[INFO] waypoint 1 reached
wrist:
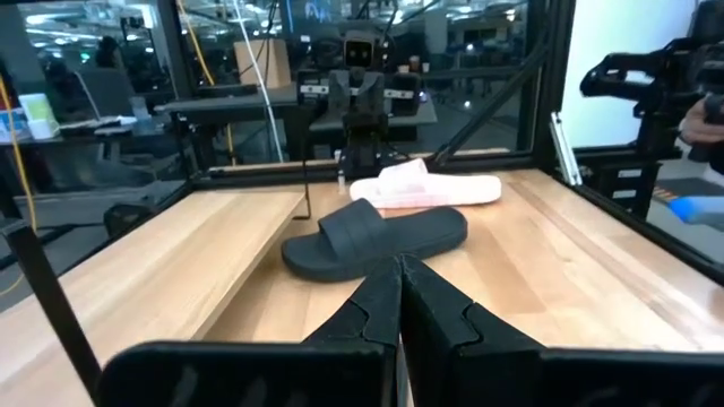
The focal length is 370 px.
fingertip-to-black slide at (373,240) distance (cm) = 30.8
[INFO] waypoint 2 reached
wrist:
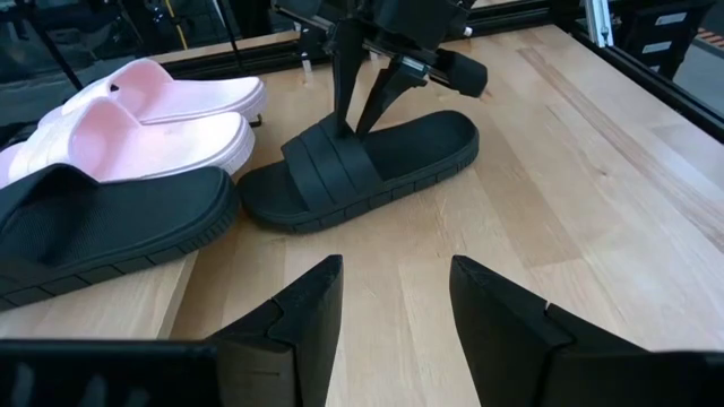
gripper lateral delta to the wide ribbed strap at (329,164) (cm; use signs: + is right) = -4.1
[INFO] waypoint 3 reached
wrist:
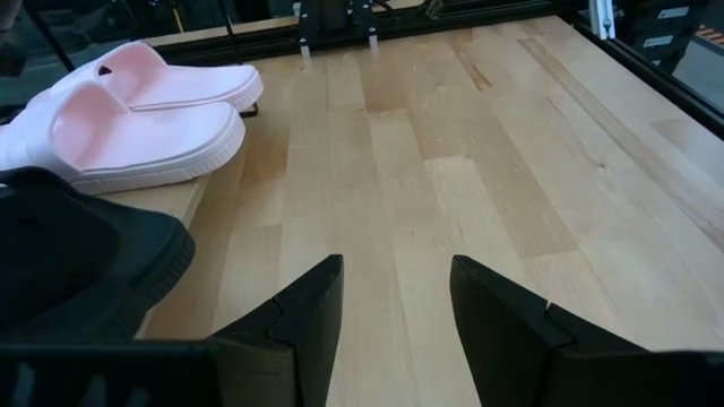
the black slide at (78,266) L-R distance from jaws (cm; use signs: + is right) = -13.2
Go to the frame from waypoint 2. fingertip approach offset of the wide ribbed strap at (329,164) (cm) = 21.1
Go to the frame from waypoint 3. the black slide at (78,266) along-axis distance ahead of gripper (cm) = 3.9
